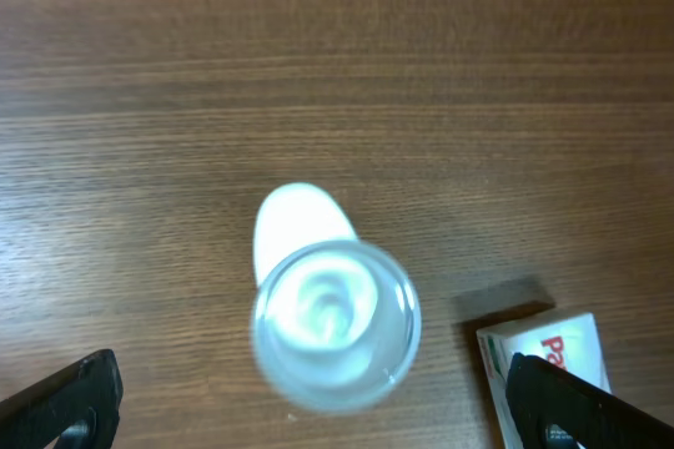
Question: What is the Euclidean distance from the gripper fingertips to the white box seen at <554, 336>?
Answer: 5.9 in.

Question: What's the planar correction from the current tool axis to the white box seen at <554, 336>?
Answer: 4.3 in right / 2.3 in down.

